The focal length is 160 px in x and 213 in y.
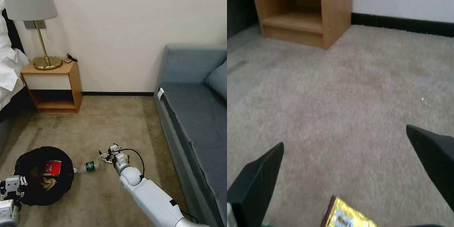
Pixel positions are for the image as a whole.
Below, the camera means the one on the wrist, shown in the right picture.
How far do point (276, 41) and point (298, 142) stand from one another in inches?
22.14

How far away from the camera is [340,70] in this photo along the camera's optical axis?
22.44 inches

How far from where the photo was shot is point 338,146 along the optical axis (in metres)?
0.357

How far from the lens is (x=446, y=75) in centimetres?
53.1

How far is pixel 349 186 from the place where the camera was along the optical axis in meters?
0.296

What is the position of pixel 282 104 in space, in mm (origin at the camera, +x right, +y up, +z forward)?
(-172, 19, 454)

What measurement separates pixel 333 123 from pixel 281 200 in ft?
0.596

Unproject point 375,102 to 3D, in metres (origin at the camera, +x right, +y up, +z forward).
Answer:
(0.099, 0.024, 0.452)

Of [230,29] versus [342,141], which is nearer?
[342,141]

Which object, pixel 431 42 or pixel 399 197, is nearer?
pixel 399 197

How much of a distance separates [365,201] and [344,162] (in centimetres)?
7.5

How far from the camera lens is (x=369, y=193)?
0.944ft

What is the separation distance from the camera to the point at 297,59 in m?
0.633

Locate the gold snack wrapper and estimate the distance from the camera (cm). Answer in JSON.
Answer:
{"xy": [344, 215], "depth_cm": 24.8}

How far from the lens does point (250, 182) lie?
0.084 metres

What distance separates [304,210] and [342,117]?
0.202 metres

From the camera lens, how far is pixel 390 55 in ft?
2.083

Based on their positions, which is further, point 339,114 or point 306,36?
point 306,36
